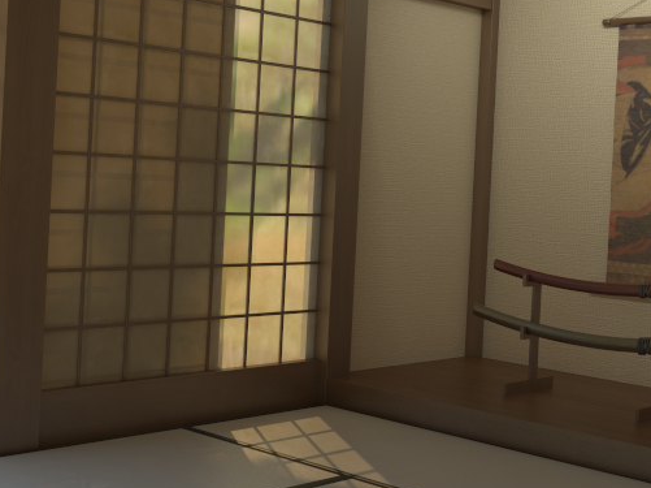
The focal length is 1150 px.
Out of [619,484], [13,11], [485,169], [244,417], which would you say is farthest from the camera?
[485,169]

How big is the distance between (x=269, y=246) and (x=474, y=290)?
1.76 m

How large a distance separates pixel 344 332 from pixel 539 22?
2220 millimetres

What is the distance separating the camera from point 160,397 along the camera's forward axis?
17.3 ft

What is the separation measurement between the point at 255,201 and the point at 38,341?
4.76 ft

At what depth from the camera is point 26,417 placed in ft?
15.3

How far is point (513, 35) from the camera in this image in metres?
6.96

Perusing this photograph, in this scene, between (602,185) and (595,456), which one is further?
(602,185)

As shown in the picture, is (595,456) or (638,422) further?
(638,422)

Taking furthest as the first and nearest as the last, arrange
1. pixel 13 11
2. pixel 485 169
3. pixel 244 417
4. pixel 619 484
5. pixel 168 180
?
pixel 485 169, pixel 244 417, pixel 168 180, pixel 619 484, pixel 13 11

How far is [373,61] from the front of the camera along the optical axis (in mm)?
6272

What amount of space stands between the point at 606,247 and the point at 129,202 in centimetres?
287

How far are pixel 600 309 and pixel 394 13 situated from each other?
2.01m

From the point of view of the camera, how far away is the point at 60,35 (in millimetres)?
4731

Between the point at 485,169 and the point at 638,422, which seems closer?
the point at 638,422

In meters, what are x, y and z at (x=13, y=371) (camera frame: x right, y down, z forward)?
(-1.26, 0.51, 4.59)

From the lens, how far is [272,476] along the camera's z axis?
455 centimetres

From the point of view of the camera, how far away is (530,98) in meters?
6.89

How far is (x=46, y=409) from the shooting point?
15.7 ft

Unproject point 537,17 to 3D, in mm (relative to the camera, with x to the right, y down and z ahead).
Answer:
(1241, -1334, 6856)

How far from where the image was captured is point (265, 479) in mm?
4502

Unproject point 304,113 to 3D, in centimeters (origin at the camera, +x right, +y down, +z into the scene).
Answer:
(-11, -67, 591)

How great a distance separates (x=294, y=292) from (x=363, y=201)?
0.69 m
